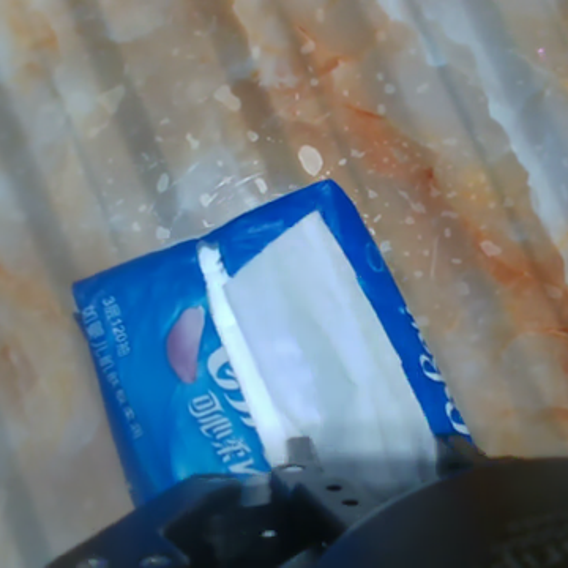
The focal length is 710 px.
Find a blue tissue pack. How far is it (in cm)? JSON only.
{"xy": [177, 409], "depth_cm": 19.6}
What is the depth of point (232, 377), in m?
0.20
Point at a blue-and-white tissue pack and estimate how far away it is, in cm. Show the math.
Location: (257, 347)
Opposite edges: (115, 439), (411, 315)
Size in pixels = sqrt((411 - 115)^2 + (439 - 315)^2) = 321 px
Real size ≈ 9.4 cm
Depth = focal length * real size / size in pixels = 710 * 9.4 / 321 = 20.8 cm
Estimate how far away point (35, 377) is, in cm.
25.9
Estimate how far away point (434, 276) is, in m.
0.26
